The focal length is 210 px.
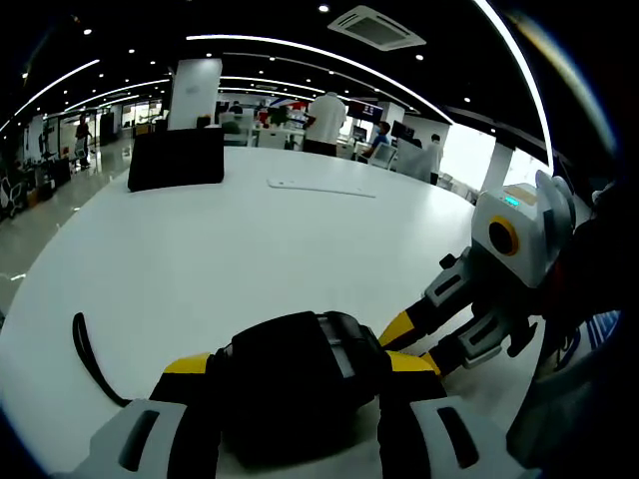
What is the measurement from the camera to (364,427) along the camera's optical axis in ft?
0.336

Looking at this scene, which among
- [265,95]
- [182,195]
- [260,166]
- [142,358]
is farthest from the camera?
[265,95]

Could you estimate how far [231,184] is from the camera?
391 mm

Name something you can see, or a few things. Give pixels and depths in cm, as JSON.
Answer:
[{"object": "black tape measure", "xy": [301, 383], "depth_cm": 6.0}]

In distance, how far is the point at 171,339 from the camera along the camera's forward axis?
0.425 feet

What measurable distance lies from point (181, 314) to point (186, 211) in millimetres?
191

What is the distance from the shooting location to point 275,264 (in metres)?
0.225

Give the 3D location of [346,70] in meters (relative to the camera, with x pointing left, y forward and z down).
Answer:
(-0.912, 3.702, -4.376)

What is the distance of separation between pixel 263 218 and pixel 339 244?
0.383ft

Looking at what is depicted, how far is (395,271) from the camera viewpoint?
0.839 ft

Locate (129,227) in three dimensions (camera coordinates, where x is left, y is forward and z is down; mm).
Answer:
(258, 222, -34)

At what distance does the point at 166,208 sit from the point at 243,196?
0.448 feet

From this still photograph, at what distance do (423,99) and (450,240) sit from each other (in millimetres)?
5919

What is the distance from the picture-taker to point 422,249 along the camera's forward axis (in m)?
0.320

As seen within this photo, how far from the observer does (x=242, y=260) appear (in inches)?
8.69

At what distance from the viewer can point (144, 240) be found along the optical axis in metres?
0.208

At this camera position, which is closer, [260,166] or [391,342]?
[391,342]
